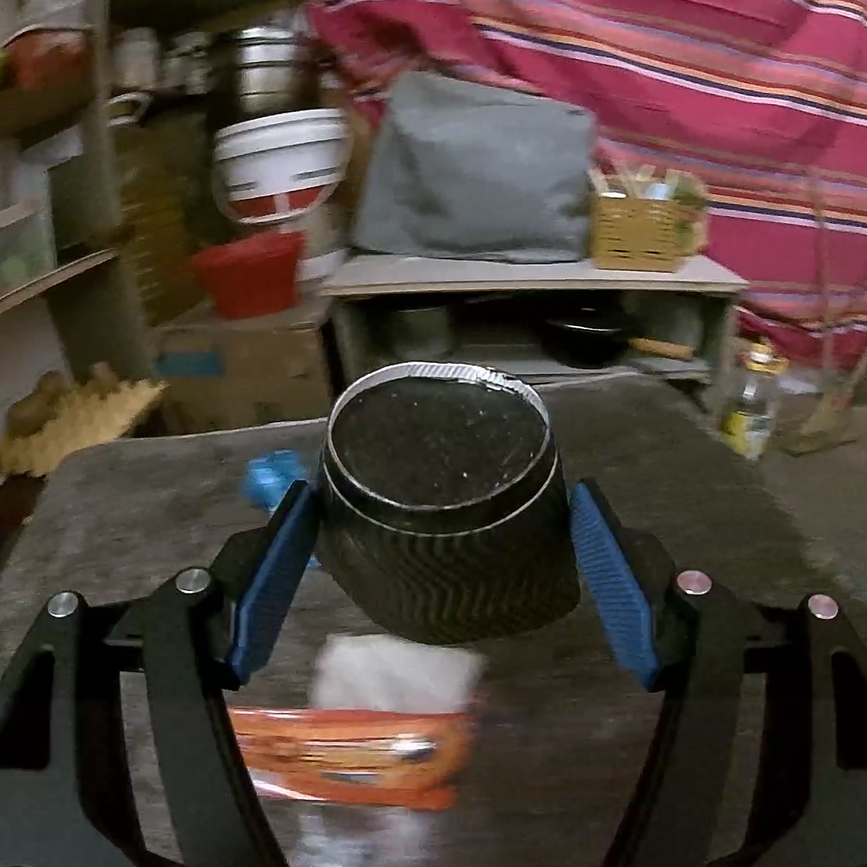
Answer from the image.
- Assuming identical actual sizes, which would cover more pixels: the black ribbed paper cup at pixel (x=441, y=496) or the orange snack wrapper at pixel (x=356, y=751)?
A. the orange snack wrapper
B. the black ribbed paper cup
- B. the black ribbed paper cup
- Suppose the black ribbed paper cup at pixel (x=441, y=496) and the orange snack wrapper at pixel (x=356, y=751) were shifted, keeping their distances from the camera, so it looked straight through both. Which would be at the back, the orange snack wrapper at pixel (x=356, y=751) or the black ribbed paper cup at pixel (x=441, y=496)?
A. the black ribbed paper cup
B. the orange snack wrapper
- B. the orange snack wrapper
- Scanning this photo from top to bottom, which of the orange snack wrapper at pixel (x=356, y=751) or the black ribbed paper cup at pixel (x=441, y=496) do you reach last?
A. the orange snack wrapper
B. the black ribbed paper cup
- A. the orange snack wrapper
- Calling sorted(objects, key=lambda o: o.y) on pixel coordinates with y pointing down, which is first, the black ribbed paper cup at pixel (x=441, y=496) or the orange snack wrapper at pixel (x=356, y=751)?
A. the black ribbed paper cup
B. the orange snack wrapper
- A. the black ribbed paper cup
